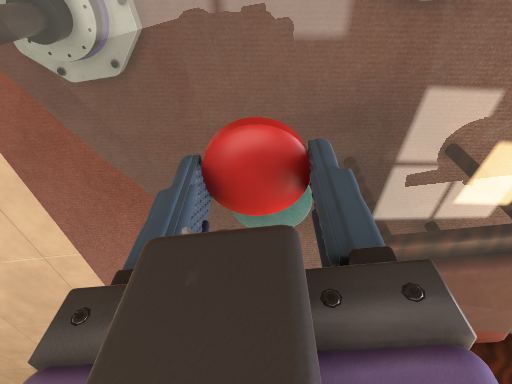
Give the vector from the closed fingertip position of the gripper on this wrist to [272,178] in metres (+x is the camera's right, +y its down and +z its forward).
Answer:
(0.008, 0.005, -0.013)

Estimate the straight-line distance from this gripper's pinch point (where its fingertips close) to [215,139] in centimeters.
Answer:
3.1

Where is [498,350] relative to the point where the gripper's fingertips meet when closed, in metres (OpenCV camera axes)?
(0.727, 0.488, 0.721)

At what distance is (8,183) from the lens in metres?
1.17

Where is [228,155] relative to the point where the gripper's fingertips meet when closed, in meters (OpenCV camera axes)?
(-0.014, -0.005, -0.019)

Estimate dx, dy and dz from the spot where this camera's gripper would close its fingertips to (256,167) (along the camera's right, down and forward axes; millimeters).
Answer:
(0, 0, -17)

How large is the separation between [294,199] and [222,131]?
0.171 ft

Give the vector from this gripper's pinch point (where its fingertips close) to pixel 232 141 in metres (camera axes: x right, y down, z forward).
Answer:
(-0.011, -0.011, -0.022)

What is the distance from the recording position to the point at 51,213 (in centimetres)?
126.0

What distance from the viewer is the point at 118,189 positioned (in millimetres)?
1177

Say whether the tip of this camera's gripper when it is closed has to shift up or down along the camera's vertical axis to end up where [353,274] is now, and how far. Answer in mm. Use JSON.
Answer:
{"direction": "down", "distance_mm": 32}

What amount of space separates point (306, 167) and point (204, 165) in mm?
50

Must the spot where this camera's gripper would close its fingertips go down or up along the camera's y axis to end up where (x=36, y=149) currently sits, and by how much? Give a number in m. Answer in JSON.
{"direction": "up", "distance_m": 0.143}

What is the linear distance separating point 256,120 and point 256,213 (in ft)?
0.17

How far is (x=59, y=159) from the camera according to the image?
3.585ft

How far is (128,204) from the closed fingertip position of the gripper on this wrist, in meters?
1.20

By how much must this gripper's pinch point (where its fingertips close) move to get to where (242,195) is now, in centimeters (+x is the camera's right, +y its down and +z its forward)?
(-0.8, 1.4, -0.6)

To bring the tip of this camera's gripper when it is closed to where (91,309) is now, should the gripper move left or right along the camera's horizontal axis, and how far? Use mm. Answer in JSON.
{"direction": "left", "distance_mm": 42}

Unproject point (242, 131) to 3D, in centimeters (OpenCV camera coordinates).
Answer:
(-0.6, -2.8, 13.3)

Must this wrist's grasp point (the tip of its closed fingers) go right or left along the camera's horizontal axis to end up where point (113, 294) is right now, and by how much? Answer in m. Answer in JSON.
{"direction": "left", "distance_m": 0.038}
